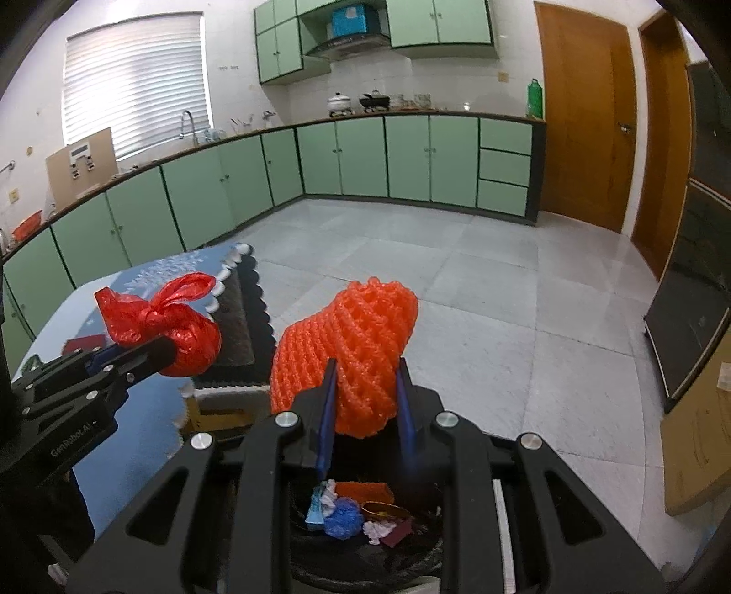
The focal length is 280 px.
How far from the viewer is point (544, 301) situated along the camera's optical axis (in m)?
1.047

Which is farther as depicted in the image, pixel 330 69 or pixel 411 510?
pixel 330 69

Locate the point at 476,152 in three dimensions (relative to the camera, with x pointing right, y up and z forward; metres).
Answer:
(0.753, 1.005, 1.632)

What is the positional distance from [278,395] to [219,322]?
579mm

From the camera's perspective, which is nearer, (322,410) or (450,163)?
(322,410)

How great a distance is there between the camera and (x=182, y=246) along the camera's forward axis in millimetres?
1652

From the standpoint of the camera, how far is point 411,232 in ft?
5.536

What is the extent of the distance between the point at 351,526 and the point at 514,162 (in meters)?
2.032

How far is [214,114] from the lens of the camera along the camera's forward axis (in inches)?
74.52

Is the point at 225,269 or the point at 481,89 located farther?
the point at 481,89

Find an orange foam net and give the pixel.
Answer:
[347, 347]

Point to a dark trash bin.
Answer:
(366, 555)

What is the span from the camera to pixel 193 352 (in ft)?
0.473

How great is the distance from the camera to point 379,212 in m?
2.041

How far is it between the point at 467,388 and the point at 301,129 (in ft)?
8.167

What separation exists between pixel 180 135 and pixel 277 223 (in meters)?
1.155

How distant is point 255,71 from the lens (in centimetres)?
202.6

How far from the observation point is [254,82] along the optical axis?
208.8 centimetres

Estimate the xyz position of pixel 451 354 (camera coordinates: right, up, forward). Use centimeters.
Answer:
(27.7, -18.4, 88.0)
